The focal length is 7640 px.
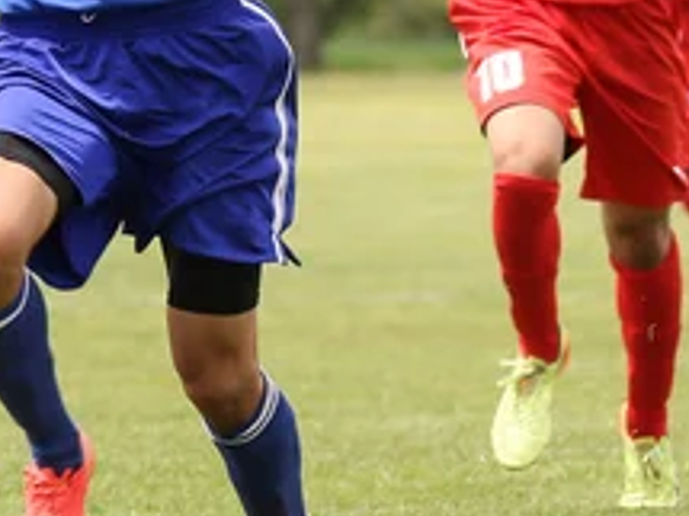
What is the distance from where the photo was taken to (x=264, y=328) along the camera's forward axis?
31.8 meters

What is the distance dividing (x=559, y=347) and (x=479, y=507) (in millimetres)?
473

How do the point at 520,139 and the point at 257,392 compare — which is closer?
the point at 257,392

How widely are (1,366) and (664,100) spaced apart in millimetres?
5251

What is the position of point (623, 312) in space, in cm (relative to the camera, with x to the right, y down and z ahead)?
(71, 14, 1941)

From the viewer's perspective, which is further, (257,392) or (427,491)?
(427,491)

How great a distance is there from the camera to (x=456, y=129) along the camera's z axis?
239 ft

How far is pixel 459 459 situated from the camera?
2137cm

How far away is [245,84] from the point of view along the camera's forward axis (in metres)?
13.9

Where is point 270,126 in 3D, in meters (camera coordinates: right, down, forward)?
(-0.13, -0.24, 13.93)

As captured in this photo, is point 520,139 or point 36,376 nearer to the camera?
point 36,376

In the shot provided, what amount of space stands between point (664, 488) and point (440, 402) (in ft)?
19.6

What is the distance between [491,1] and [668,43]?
45cm

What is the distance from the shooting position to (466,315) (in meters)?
32.5

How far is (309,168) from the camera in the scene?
5890 centimetres

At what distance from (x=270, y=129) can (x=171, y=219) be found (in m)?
0.28

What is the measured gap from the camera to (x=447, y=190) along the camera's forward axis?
52725 mm

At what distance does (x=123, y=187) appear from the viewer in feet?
45.5

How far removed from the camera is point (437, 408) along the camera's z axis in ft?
80.3

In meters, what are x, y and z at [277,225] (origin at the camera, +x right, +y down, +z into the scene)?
(-0.12, -0.06, 13.89)

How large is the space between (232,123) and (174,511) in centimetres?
527
